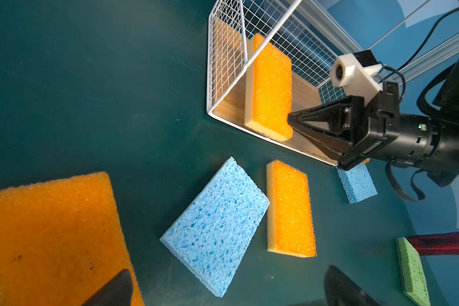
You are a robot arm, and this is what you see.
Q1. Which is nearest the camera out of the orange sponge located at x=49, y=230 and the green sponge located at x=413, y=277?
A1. The orange sponge.

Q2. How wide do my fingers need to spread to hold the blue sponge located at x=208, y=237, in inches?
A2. Approx. 2.9 in.

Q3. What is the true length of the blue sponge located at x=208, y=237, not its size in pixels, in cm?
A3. Approx. 11.8 cm.

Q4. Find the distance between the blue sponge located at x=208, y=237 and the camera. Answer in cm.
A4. Approx. 18.3 cm.

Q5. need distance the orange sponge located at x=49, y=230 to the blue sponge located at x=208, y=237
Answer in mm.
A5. Approx. 116 mm.

